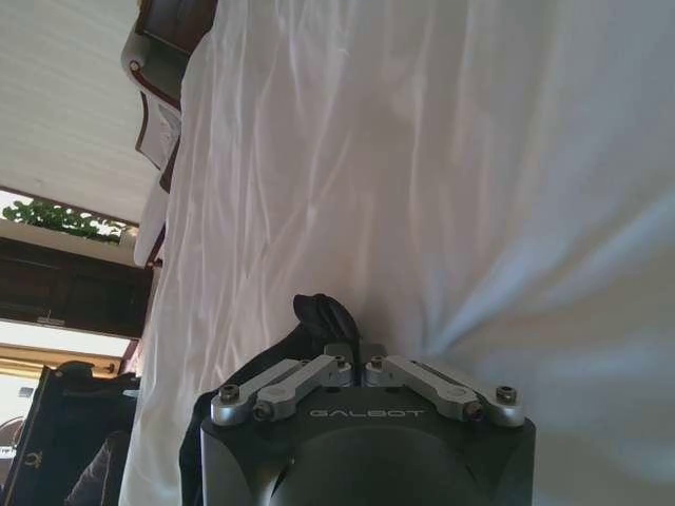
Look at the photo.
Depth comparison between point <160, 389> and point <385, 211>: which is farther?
Point <160, 389>.
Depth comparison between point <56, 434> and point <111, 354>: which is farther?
Point <111, 354>.
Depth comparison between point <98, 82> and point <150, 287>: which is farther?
Point <150, 287>.
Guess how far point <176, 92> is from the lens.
263 cm.
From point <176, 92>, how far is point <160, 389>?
250 cm.
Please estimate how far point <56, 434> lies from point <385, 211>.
308 cm.
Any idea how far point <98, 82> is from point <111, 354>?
286 cm.
